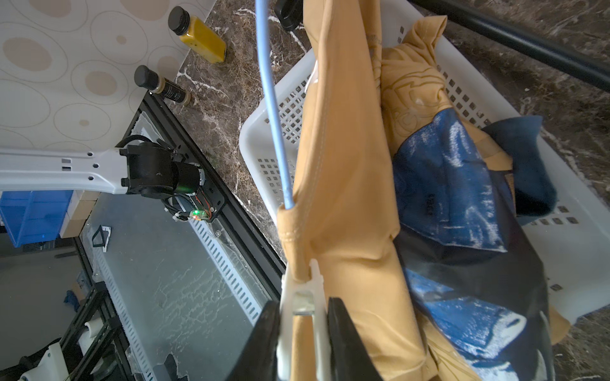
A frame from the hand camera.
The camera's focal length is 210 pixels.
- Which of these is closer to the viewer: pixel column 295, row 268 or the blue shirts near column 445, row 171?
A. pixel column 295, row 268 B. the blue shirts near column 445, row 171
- A. pixel column 295, row 268
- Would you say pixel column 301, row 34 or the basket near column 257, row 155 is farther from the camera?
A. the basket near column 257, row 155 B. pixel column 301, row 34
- B. pixel column 301, row 34
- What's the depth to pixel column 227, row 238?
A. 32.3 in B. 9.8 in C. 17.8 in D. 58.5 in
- C. 17.8 in
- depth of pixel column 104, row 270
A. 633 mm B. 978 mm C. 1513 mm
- A. 633 mm
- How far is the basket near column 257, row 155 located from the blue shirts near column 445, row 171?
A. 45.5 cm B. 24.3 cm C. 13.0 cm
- B. 24.3 cm
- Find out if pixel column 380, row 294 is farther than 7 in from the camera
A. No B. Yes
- A. No
